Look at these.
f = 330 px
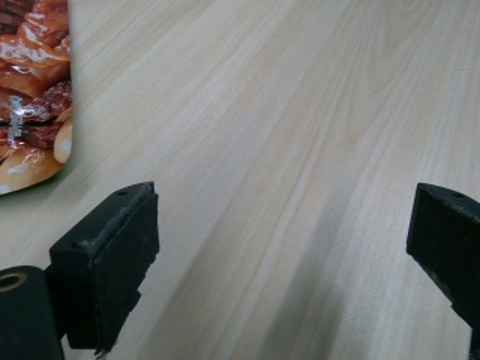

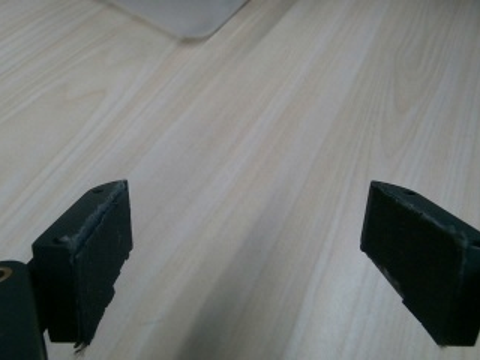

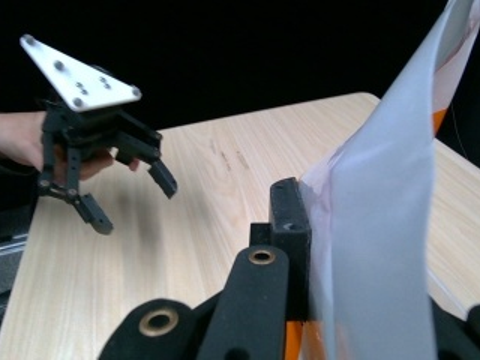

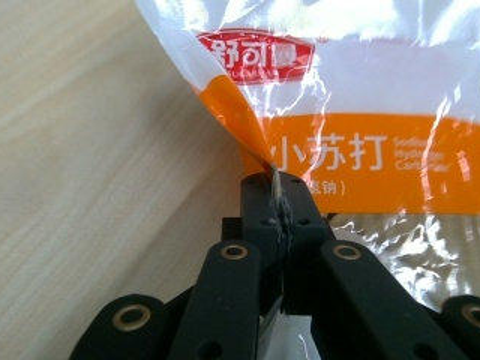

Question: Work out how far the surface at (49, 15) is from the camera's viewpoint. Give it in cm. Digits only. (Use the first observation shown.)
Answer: 17.7

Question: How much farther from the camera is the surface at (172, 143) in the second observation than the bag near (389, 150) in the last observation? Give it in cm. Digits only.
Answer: 2.6

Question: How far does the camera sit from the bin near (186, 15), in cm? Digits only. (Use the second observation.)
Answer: 24.0

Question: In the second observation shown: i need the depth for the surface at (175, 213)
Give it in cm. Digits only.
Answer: 16.1

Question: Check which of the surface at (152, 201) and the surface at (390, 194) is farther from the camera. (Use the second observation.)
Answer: surface at (152, 201)

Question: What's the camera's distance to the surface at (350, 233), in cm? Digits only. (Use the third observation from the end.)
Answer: 17.2

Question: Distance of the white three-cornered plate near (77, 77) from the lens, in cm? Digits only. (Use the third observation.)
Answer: 28.5

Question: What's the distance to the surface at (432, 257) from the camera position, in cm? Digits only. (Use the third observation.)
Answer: 33.6

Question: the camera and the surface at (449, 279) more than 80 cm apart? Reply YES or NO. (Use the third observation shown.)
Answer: NO

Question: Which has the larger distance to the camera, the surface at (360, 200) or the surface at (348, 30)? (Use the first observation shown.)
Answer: surface at (348, 30)

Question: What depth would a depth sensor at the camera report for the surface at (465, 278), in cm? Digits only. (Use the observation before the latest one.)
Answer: 31.3

